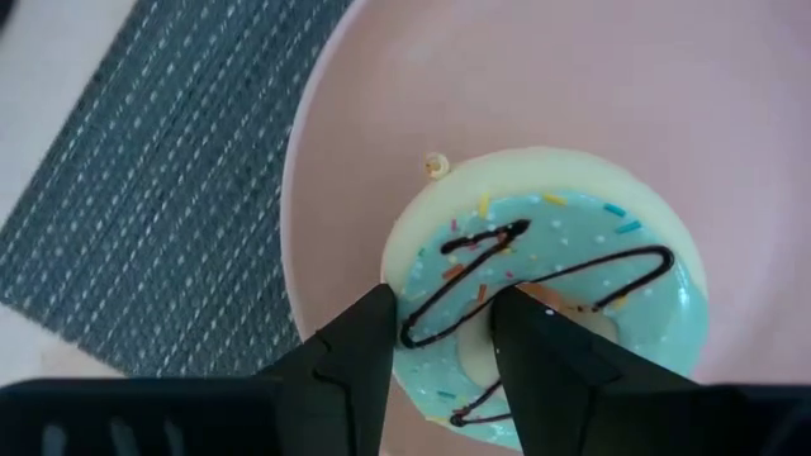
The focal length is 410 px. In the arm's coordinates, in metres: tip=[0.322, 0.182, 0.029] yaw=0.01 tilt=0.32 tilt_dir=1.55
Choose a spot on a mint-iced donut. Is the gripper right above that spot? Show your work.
Mint-iced donut: at (539, 215)
Going straight down, the gripper lands at: (446, 303)
Offset right in the picture ≈ 0.017 m
Offset up in the picture ≈ 0.023 m
Picture right, in the arm's axes = (cos(yaw), sin(yaw)) = (cos(0.01), sin(0.01)) = (1.000, 0.010)
Picture up, in the arm's axes = (-sin(yaw), cos(yaw)) = (-0.010, 1.000)
Move = offset right × picture right + offset up × picture up = 0.017 × (1.000, 0.010) + 0.023 × (-0.010, 1.000) = (0.017, 0.023) m
Target = tip + move = (0.322, 0.182) + (0.017, 0.023) = (0.339, 0.205) m
Distance to move = √(0.017² + 0.023²) = 0.029 m
Lined up (within 0.02 m)? 0.029 ≥ 0.02, so no
